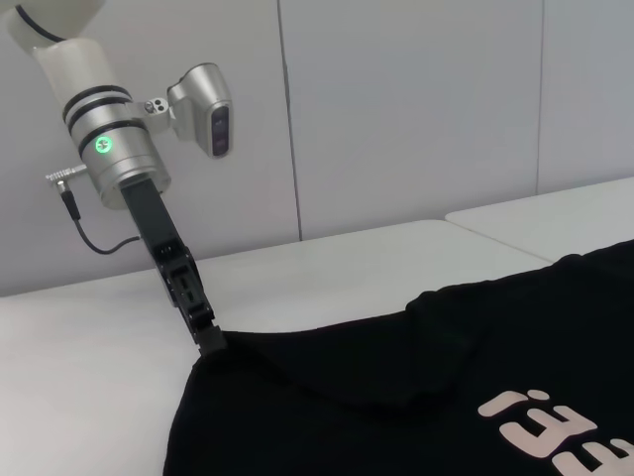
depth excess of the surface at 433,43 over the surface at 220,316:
23 cm
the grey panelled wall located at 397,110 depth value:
83 cm
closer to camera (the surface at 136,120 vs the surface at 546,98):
the surface at 136,120
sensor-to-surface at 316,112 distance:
79 cm
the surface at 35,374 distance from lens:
51 cm
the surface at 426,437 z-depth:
37 cm
